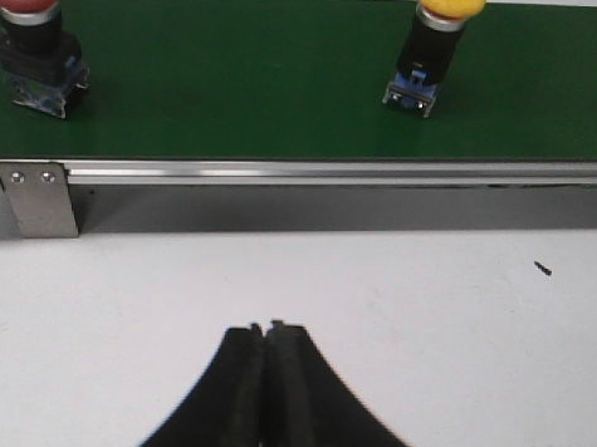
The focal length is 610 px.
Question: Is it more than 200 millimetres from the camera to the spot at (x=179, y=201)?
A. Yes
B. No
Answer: A.

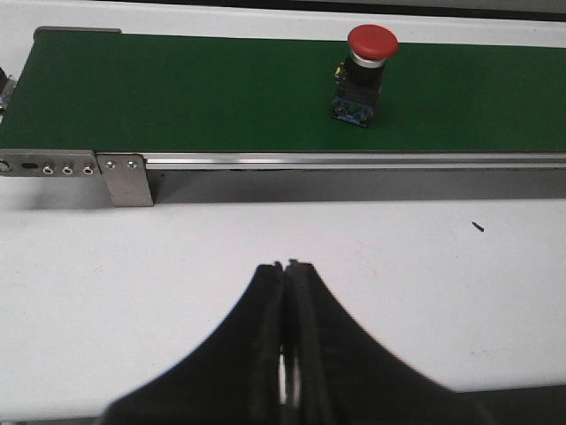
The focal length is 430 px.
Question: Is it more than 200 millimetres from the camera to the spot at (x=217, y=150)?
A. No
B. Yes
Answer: B.

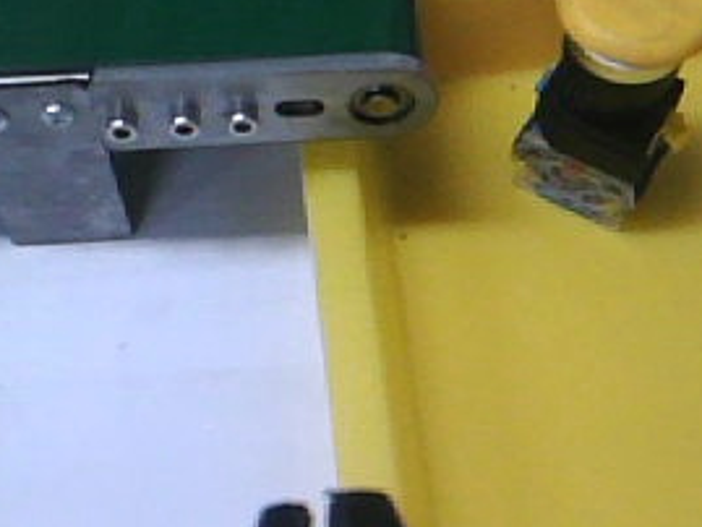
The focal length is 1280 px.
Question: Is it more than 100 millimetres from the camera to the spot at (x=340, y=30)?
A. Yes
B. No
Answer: A.

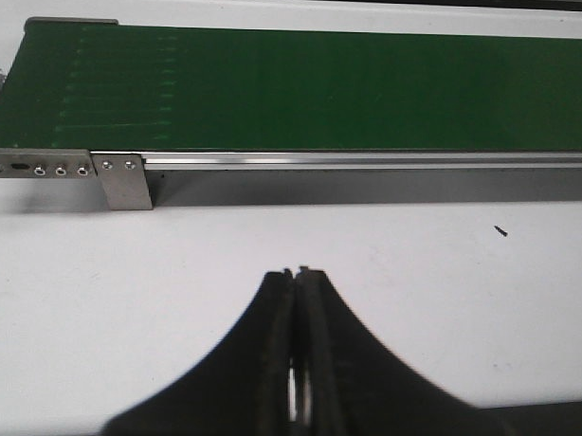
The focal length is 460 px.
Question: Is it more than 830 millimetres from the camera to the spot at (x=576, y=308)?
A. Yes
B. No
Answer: B.

